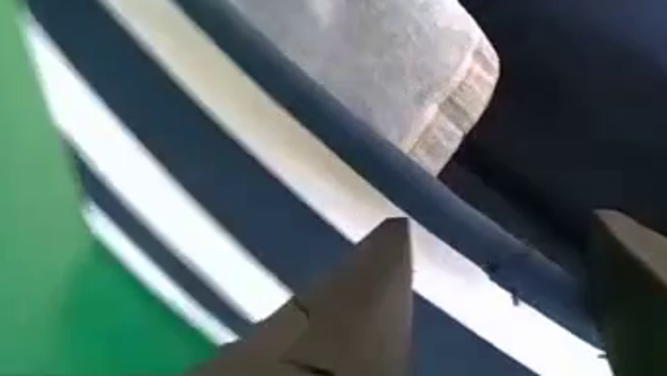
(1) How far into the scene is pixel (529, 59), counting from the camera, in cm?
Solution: 39.9 centimeters.
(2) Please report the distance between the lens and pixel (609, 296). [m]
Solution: 0.091 meters, roughly.
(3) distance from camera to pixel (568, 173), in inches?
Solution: Roughly 17.0 inches.
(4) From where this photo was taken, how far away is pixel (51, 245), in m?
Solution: It's roughly 0.365 meters from the lens.
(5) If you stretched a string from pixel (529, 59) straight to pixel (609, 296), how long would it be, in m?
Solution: Just about 0.336 meters.
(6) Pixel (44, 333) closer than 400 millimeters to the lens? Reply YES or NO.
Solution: YES
